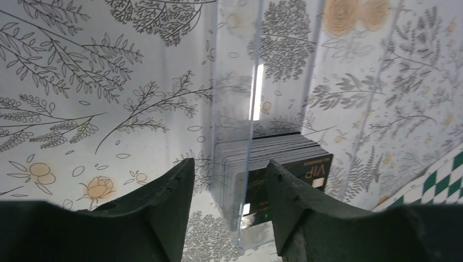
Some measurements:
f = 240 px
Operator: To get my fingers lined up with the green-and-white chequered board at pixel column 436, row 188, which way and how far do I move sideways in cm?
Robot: The side-to-side move that centers the gripper on the green-and-white chequered board is 35.7cm right.
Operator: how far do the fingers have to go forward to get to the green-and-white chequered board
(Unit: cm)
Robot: The fingertips would come level with the green-and-white chequered board after a forward move of 10.5cm.
